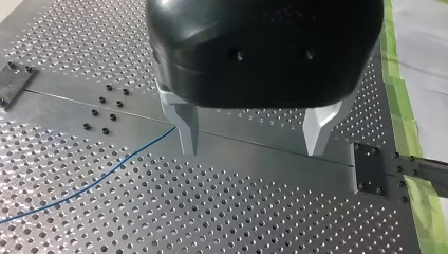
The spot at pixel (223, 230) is 0mm above the table.
